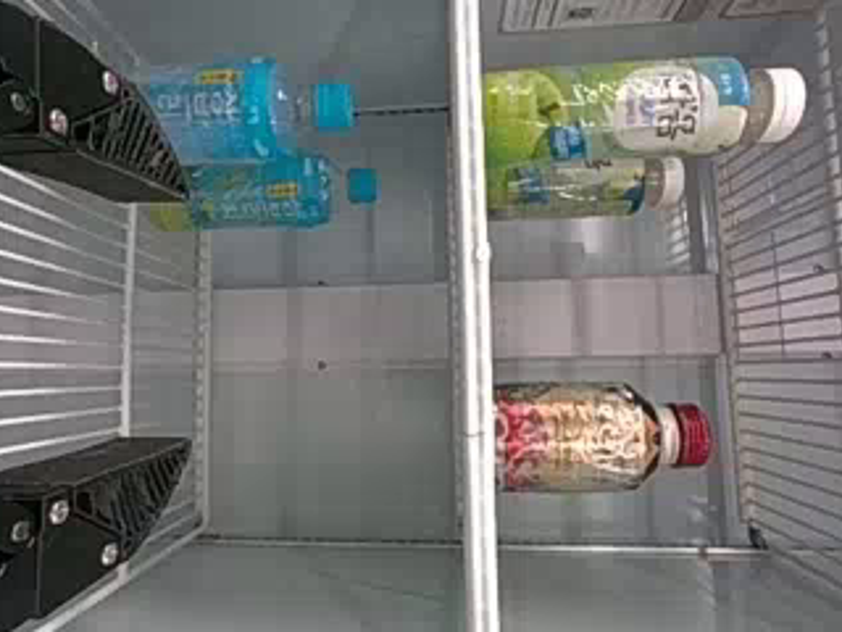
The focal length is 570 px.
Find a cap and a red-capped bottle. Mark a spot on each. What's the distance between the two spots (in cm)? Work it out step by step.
Cap: pixel (335, 104), depth ≈ 36.0 cm
Red-capped bottle: pixel (585, 441), depth ≈ 31.9 cm
Offset in the image plane ≈ 24.9 cm
Depth offset = 36.0 - 31.9 = 4.1 cm
Total distance = √(offset in the image plane² + depth offset²) = √(24.9² + 4.1²) = 25.2 cm
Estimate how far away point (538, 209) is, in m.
0.474
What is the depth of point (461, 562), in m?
0.532
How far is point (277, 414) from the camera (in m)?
0.642
